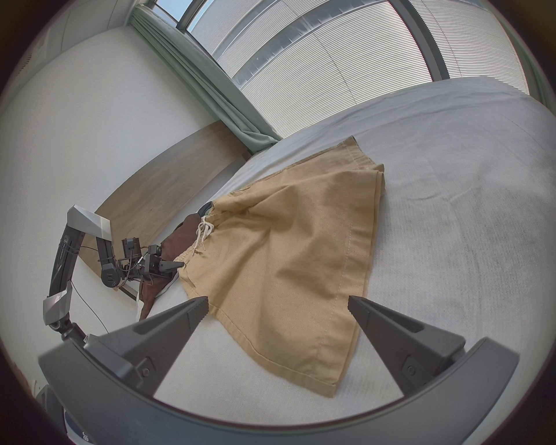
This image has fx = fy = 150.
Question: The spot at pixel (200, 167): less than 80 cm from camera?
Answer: no

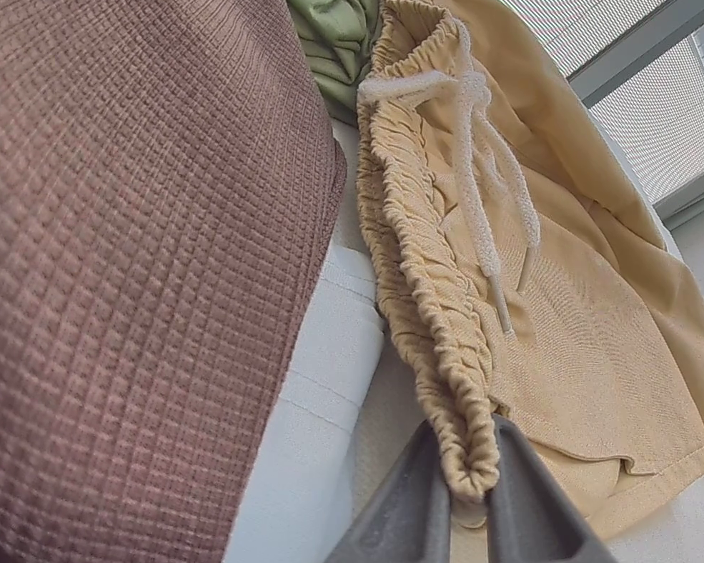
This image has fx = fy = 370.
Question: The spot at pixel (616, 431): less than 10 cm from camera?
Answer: no

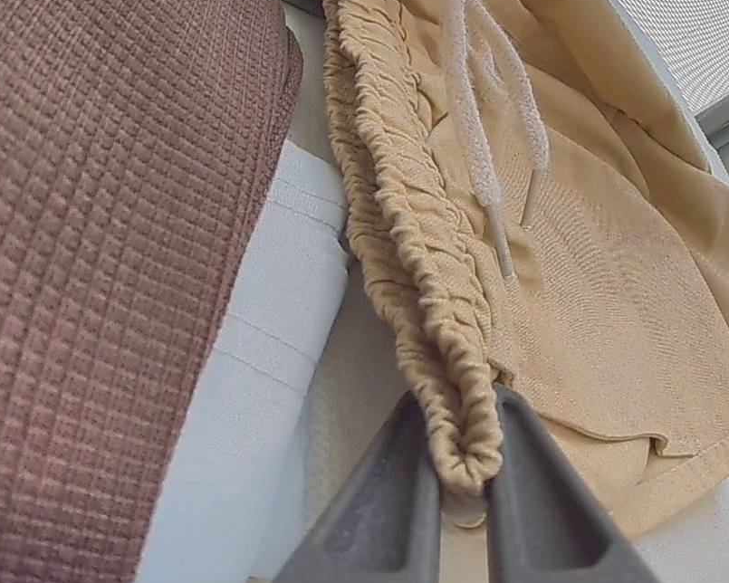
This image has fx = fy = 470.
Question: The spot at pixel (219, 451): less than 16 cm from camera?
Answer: yes

